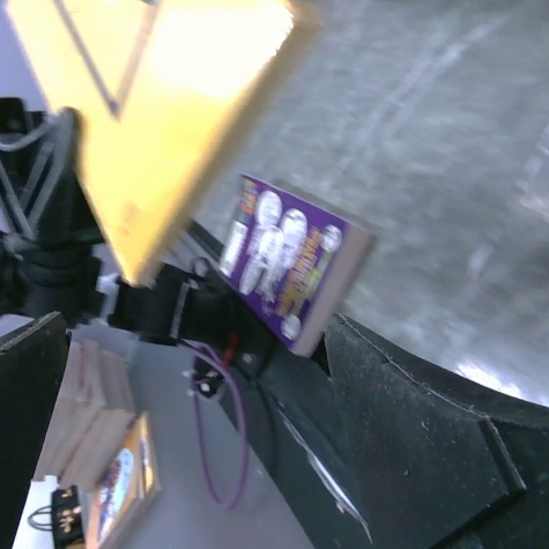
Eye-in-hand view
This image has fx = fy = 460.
Q: From the wrist camera view, is the purple book seen at (292, 254) on the gripper's left side? Return a boolean.
A: False
Q: how far till the fingertips are even with the yellow book seen at (170, 75)
Roughly is fine. Answer in a sentence.
A: That'd be 82 mm.
Q: Is the gripper pointing at the yellow book seen at (170, 75) tightly enough, meaning within 30 mm? Return a boolean.
A: False
Q: How far away along the pointing direction is the purple book seen at (292, 254) from the gripper fingertips? Roughly is fine. Tell me briefly.
A: About 225 mm, forward only.
